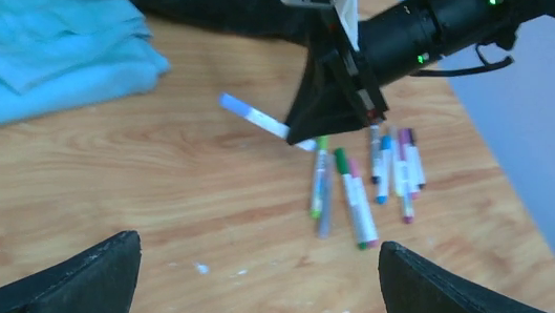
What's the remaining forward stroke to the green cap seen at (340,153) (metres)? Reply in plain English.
Along where the gripper points, the separation between its tips and the green cap seen at (340,153) is 0.31 metres.
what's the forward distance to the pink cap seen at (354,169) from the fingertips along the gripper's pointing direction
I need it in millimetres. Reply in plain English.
The approach-axis offset between the TCP and the pink cap seen at (354,169) is 290 millimetres.
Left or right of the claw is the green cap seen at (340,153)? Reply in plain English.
In the photo, the green cap seen at (340,153) is found to the right of the gripper.
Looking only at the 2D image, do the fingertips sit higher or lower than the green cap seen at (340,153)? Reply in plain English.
The fingertips are lower in the 2D image.
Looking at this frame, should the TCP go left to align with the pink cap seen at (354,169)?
No.
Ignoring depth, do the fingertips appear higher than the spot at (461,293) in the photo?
Yes.
